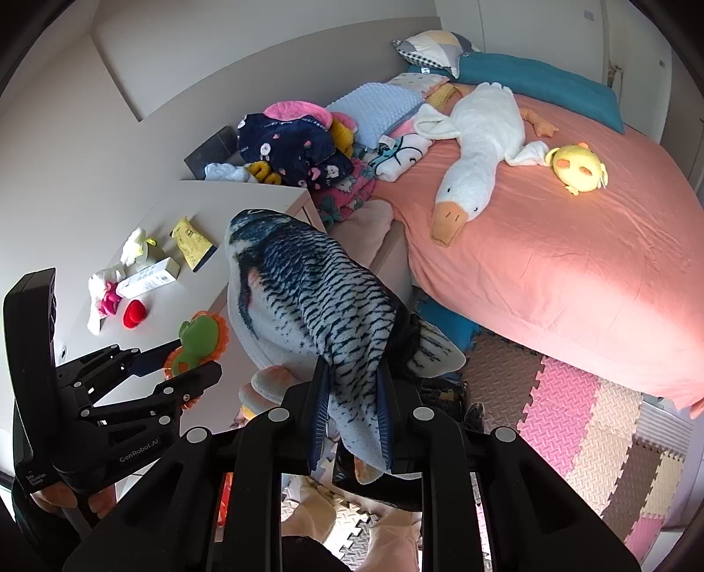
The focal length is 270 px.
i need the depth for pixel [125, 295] 13.9 in
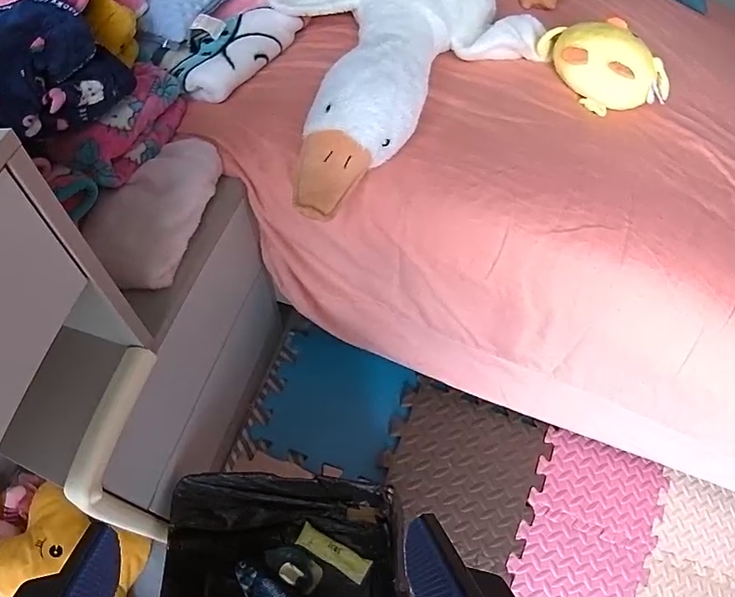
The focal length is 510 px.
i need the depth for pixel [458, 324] 30.9 in
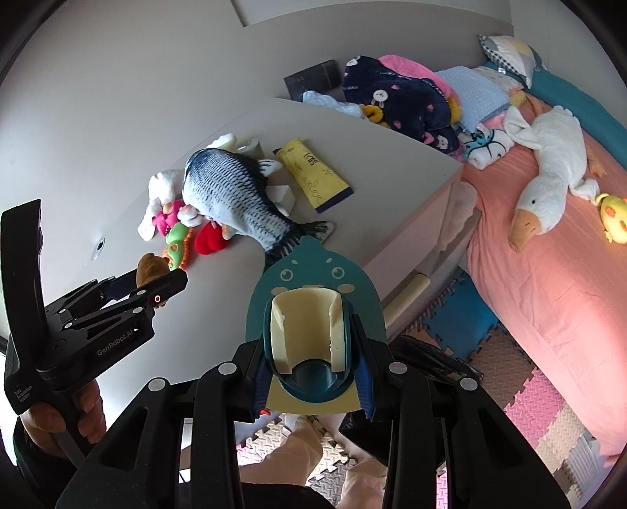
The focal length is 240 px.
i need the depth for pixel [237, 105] 18.7 in
